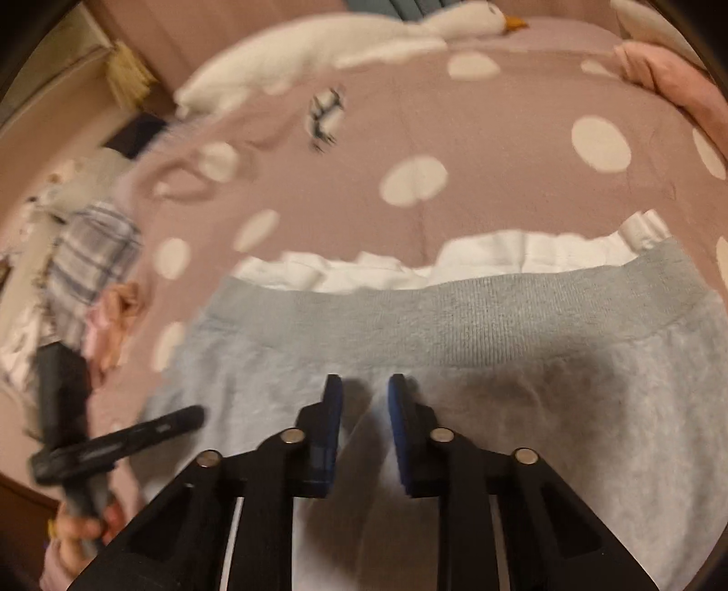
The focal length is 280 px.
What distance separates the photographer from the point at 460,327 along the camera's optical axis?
12.7 centimetres

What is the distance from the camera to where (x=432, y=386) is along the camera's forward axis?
0.400 feet

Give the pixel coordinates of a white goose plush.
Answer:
[346, 46]

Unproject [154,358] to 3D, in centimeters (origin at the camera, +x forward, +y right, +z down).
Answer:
(29.8, -28.4, 6.2)

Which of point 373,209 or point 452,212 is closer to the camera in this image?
point 452,212

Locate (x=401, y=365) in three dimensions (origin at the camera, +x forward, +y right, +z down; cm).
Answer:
(13.4, 1.8, 2.6)

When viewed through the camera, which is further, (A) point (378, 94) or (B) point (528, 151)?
(A) point (378, 94)

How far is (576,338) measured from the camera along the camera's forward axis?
10.2 cm

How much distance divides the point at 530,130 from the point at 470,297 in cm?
20.7

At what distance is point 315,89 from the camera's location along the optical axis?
0.31m

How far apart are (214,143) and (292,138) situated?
0.14 m

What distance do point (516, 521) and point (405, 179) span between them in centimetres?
27.2

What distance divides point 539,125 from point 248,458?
0.33 metres

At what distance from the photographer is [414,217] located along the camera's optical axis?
222mm

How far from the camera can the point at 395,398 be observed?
104 millimetres

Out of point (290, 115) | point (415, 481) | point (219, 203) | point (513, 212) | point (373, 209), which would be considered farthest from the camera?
point (219, 203)

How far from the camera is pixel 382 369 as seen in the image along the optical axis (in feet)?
0.45

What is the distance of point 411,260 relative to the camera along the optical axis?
19.9 centimetres
